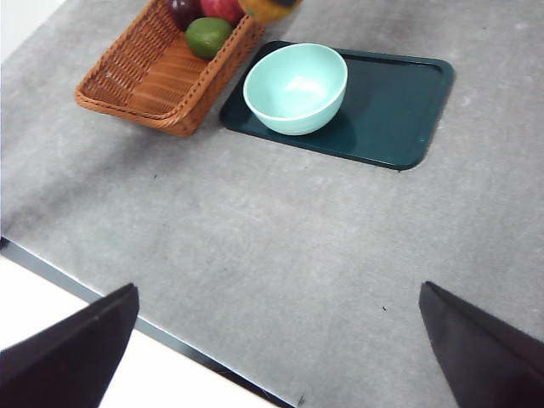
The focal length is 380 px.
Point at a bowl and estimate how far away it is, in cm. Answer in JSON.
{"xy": [296, 87], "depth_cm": 49.2}
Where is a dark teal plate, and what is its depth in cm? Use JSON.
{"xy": [391, 110], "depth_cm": 45.3}
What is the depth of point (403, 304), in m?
0.346
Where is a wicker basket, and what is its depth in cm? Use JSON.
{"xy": [152, 77], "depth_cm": 58.3}
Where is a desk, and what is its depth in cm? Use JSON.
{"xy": [297, 255], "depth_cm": 39.3}
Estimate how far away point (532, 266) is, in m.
0.337
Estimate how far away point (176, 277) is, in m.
0.414
